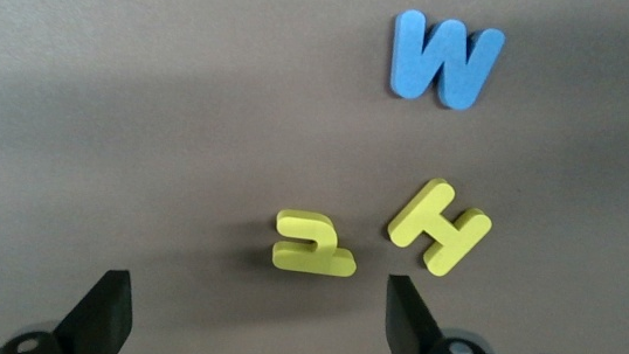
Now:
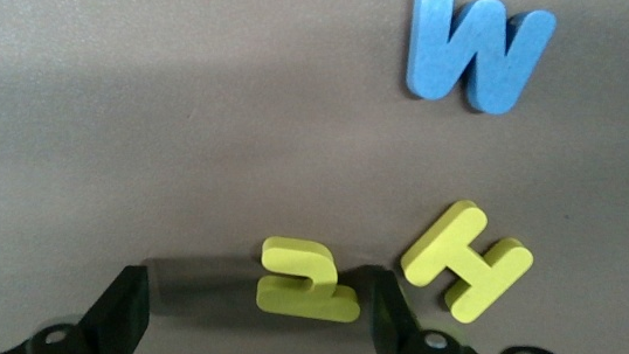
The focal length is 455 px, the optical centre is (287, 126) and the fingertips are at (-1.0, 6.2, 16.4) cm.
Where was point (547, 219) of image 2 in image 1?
[503, 192]
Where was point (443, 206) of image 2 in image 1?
[421, 183]
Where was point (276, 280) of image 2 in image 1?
[288, 244]
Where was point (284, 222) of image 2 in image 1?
[294, 197]
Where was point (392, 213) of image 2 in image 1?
[380, 189]
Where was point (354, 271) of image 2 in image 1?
[350, 236]
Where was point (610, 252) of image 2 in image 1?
[553, 219]
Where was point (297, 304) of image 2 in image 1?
[305, 262]
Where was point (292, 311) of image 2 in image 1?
[302, 268]
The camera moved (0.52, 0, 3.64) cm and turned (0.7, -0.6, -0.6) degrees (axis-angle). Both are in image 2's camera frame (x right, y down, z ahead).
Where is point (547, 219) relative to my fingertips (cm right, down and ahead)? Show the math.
Match in image 1: (503, 192)
Lens distortion: small
Corrected for the turn = (503, 192) rotated by (-0.7, 0.6, 0.6) degrees = (509, 200)
Parallax in x = 509 − 547 = -38 px
Pixels from centre = 509 − 287 = 222 px
Depth = (focal length × move right − pixels from centre × move ahead) / parallax = (455 × 0.52 − 222 × 3.64) / (-38) = (236.6 − 808.08) / (-38) = -571.48 / (-38) = 15.0 cm
Right of the camera = (x − centre x) × depth / focal length = (547 − 287) × 15.0 / 455 = 8.6 cm
Down from the camera = (y − centre y) × depth / focal length = (219 − 126) × 15.0 / 455 = 3.1 cm
Offset = (right, down, depth) − fingertips = (8.6, 3.1, 15.0) − (-1.0, 6.2, 16.4) = (9.6, -3.1, -1.4) cm
Between the fingers? no
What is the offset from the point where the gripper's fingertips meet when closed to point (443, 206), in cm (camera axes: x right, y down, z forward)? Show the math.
Match in image 1: (421, 183)
Lens distortion: small, but the parallax is too slight for a reliable depth
Estimated depth ≈ 14.5 cm
Right of the camera = (x − centre x) × depth / focal length = (443 − 287) × 14.5 / 455 = 5.0 cm
Down from the camera = (y − centre y) × depth / focal length = (206 − 126) × 14.5 / 455 = 2.5 cm
Offset = (right, down, depth) − fingertips = (5.0, 2.5, 14.5) − (-1.0, 6.2, 16.4) = (6.0, -3.7, -1.9) cm
Between the fingers? no
